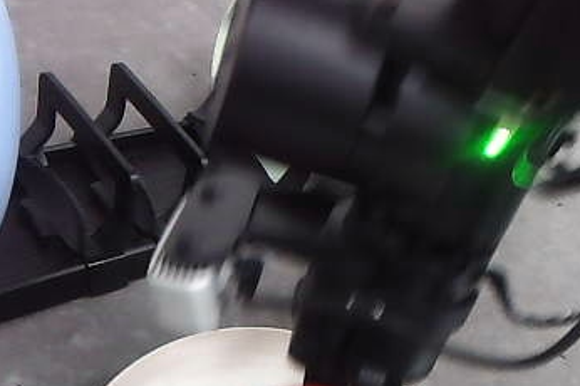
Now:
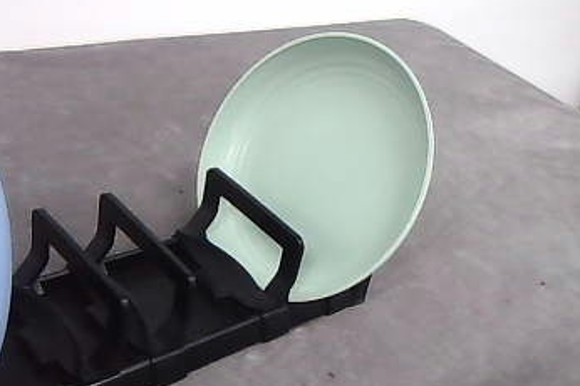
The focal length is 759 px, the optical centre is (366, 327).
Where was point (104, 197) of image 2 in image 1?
[116, 66]
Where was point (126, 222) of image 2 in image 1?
[138, 96]
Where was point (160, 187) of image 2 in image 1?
[172, 67]
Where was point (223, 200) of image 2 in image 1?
hidden
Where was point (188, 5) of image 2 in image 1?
out of view
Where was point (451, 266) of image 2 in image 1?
hidden
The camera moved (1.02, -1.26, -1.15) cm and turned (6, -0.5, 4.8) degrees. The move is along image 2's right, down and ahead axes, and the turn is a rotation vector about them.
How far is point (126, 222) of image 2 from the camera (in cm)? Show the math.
Match in image 1: (138, 96)
Lens distortion: small
Corrected for the turn = (138, 96) rotated by (-6, 0.5, -4.8) degrees = (136, 200)
Parallax in y = 200 − 222 = -22 px
Pixels from centre = 200 − 327 = -127 px
Depth = (focal length × move down − pixels from centre × move ahead) ÷ parallax = (759 × (-1.26) − (-127) × (-1.15)) ÷ (-22) = (-956.34 − 146.05) ÷ (-22) = -1102.39 ÷ (-22) = 50.1 cm
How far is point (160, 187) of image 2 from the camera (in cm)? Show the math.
Match in image 1: (172, 67)
Lens distortion: small
Corrected for the turn = (172, 67) rotated by (-6, 0.5, -4.8) degrees = (167, 170)
Parallax in y = 170 − 187 = -17 px
Pixels from centre = 170 − 327 = -157 px
Depth = (focal length × move down − pixels from centre × move ahead) ÷ parallax = (759 × (-1.26) − (-157) × (-1.15)) ÷ (-17) = (-956.34 − 180.55) ÷ (-17) = -1136.89 ÷ (-17) = 66.9 cm
